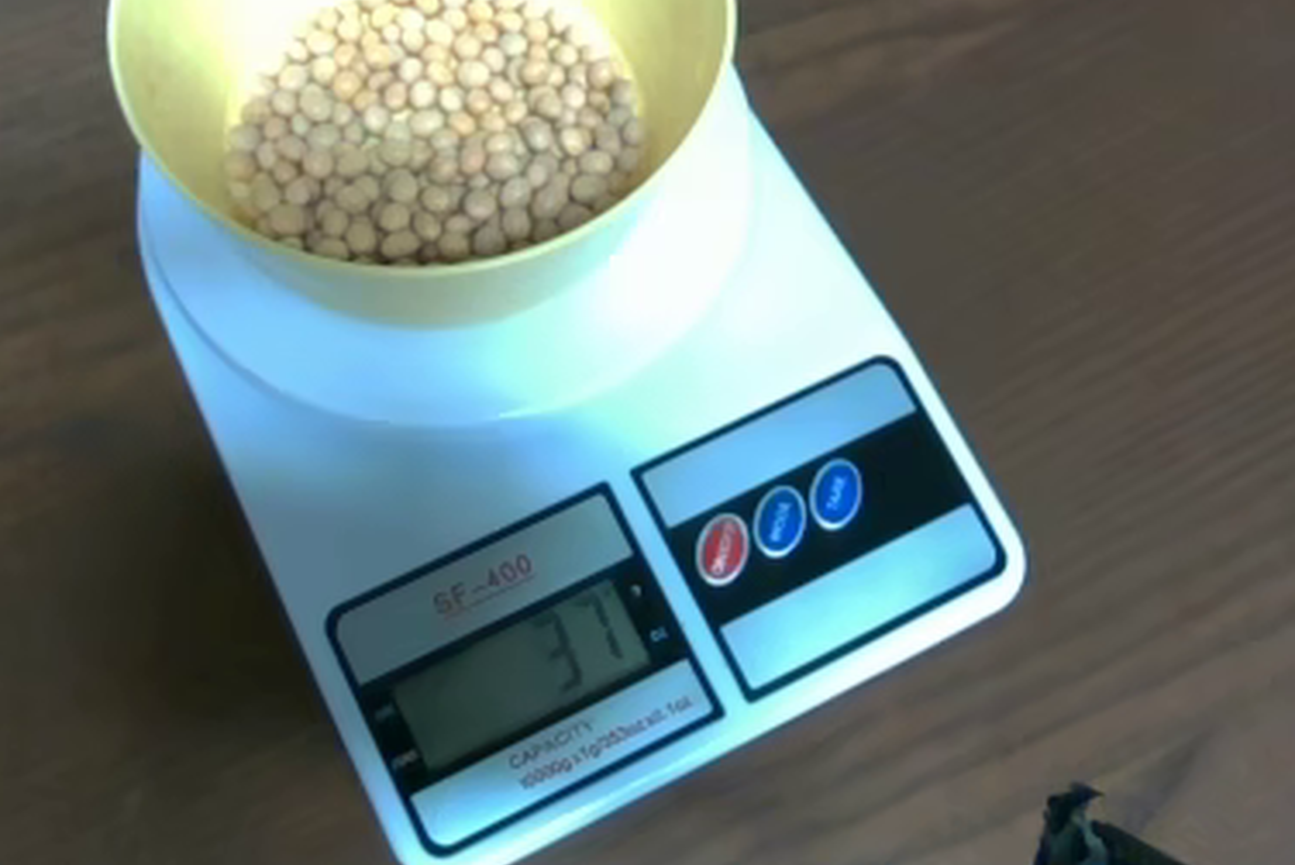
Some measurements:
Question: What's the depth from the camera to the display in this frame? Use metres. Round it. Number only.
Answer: 0.23

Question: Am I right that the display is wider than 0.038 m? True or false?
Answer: false

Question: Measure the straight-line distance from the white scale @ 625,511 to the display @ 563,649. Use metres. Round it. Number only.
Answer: 0.03

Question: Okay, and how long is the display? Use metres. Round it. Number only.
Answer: 0.05

